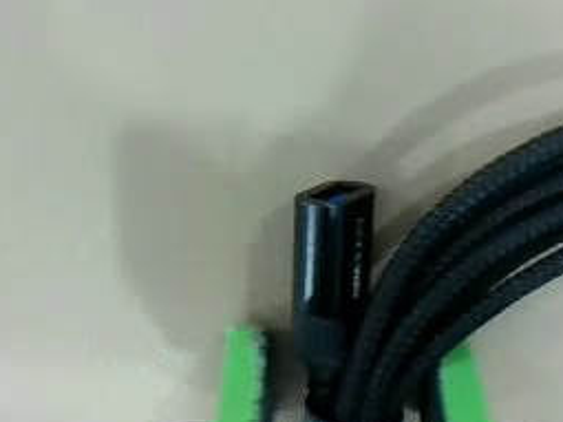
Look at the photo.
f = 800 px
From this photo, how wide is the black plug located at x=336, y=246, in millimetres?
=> I'd put it at 13 millimetres.
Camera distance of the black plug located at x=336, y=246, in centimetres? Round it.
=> 13 centimetres, roughly.
